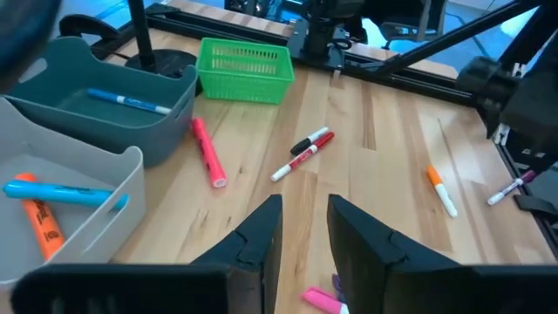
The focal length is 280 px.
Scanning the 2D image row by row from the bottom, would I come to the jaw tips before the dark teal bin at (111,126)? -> yes
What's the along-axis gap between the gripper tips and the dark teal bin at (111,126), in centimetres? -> ~18.4 centimetres
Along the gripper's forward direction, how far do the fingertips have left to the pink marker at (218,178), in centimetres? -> ~21.8 centimetres
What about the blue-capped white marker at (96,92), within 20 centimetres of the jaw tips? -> no
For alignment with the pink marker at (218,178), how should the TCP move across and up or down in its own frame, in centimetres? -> left by 8.7 centimetres, down by 8.3 centimetres
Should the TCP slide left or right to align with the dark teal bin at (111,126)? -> left
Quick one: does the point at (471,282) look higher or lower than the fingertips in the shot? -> lower
